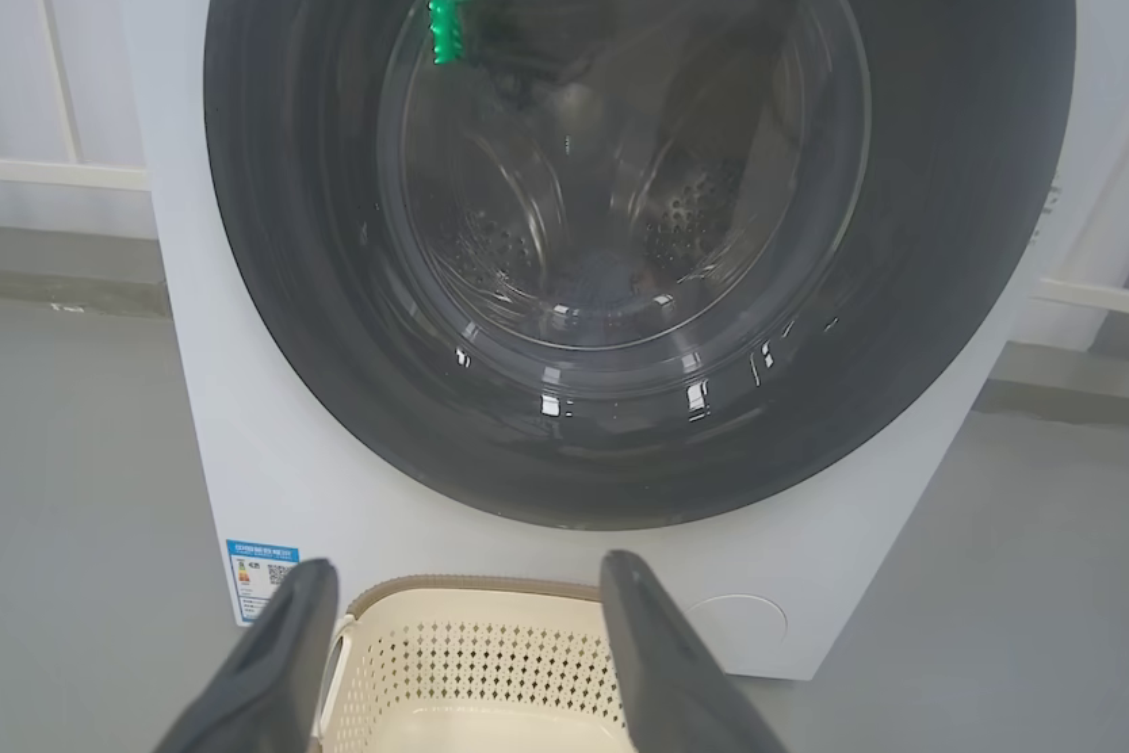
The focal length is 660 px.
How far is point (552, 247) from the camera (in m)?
0.449
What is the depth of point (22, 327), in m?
1.047
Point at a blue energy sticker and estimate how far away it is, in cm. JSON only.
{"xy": [261, 562], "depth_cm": 58.3}
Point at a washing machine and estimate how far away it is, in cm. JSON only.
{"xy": [611, 251], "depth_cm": 44.4}
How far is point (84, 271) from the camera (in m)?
1.061
